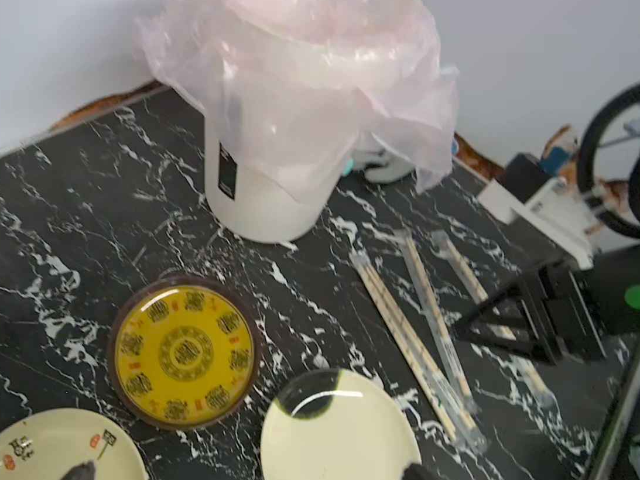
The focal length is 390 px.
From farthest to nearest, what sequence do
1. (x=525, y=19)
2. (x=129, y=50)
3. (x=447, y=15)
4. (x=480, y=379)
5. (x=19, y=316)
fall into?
1. (x=447, y=15)
2. (x=525, y=19)
3. (x=129, y=50)
4. (x=480, y=379)
5. (x=19, y=316)

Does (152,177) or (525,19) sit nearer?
(152,177)

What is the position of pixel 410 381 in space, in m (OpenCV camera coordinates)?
(0.091, 0.143, 0.433)

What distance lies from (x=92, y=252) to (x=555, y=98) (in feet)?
2.168

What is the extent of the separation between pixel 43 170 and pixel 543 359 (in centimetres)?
54.8

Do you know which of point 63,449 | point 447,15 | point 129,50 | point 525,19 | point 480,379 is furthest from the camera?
point 447,15

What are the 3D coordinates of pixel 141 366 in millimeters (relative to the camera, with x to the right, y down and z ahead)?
(-172, 114, 346)

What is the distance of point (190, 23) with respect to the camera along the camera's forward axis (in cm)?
30.6

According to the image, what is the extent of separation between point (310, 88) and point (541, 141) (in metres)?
0.512

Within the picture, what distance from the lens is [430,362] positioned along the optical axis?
1.479 feet

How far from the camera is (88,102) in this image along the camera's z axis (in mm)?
546

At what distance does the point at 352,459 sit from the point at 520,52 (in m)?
0.583

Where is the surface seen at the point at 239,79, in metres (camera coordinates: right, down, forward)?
(-0.066, -0.117, 0.307)

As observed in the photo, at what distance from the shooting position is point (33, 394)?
30.6 centimetres

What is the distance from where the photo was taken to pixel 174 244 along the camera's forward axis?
0.442 metres

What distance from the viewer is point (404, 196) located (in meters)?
0.605

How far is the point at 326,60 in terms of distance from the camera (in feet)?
0.957

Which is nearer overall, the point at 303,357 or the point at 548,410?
the point at 303,357

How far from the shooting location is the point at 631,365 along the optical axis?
54.0 centimetres

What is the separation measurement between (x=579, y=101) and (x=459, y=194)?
0.616 ft

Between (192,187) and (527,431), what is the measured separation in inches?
18.15

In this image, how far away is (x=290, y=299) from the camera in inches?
17.57

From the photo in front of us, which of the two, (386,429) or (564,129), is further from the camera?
(564,129)
